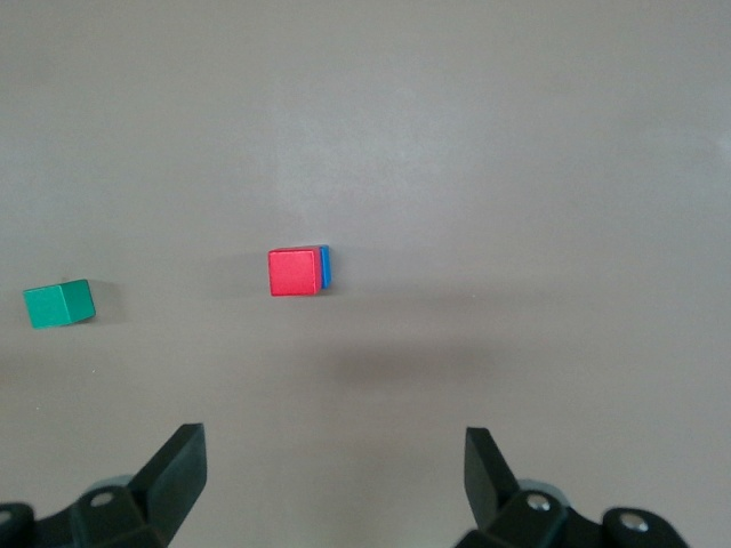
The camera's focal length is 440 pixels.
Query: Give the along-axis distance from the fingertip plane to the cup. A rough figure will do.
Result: I don't see any cup in this image.
Query: Where in the image can you see a red block?
Result: x=295, y=272
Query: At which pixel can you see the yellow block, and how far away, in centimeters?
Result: This image doesn't seem to have a yellow block in it.
